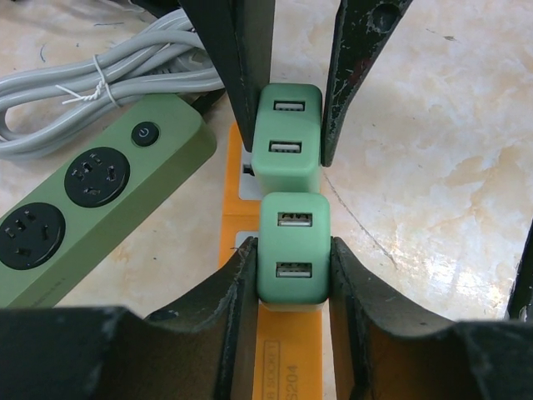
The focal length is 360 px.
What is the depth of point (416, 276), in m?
0.20
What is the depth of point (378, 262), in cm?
20.1
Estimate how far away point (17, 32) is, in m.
0.28
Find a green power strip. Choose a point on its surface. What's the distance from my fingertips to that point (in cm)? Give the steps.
Where the fingertips would meet: at (294, 246), depth ≈ 14.9 cm
Green power strip: at (40, 249), depth ≈ 18.3 cm
Ahead = object depth - fingertip depth = 18.3 - 14.9 = 3.4 cm
Right of the fingertips ≈ -13.1 cm
Down from the fingertips ≈ 0.6 cm
Distance = √(ahead² + right² + down²) = √(3.4² + (-13.1)² + 0.6²) = 13.5 cm
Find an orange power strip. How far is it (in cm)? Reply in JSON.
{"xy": [287, 354], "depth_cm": 15.3}
